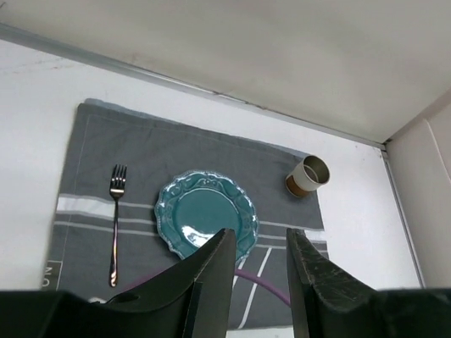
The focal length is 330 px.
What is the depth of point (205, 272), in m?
0.094
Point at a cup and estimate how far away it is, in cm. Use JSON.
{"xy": [307, 177], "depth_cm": 74.2}
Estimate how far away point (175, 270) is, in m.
0.095
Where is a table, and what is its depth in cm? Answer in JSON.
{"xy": [31, 108], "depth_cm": 56.4}
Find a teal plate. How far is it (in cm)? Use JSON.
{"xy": [203, 215], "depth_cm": 64.4}
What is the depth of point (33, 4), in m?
0.579
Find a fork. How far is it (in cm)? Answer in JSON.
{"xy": [115, 224], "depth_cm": 55.2}
